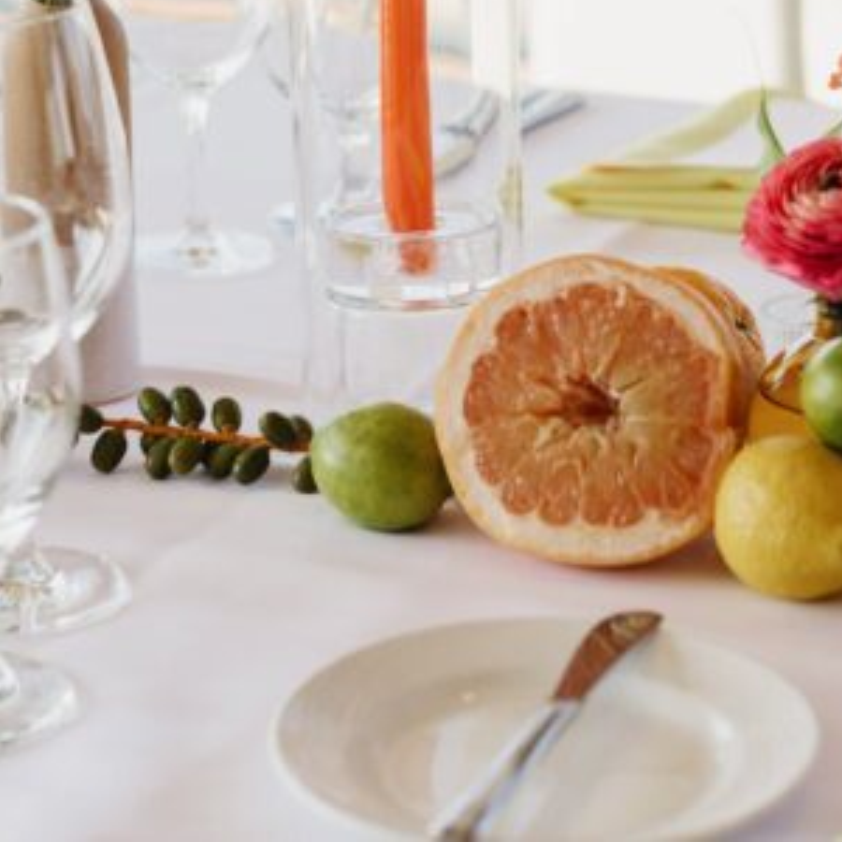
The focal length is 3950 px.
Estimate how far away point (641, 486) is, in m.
1.187
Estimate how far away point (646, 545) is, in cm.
118.4
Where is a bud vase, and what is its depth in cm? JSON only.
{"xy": [122, 304], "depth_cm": 134.5}
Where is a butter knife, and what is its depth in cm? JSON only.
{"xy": [543, 725], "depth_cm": 107.0}
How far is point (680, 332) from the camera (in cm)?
120.7
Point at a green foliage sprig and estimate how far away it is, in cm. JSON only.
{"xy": [197, 442], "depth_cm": 127.8}
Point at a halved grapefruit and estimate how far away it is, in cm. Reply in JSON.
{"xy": [596, 408], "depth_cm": 121.3}
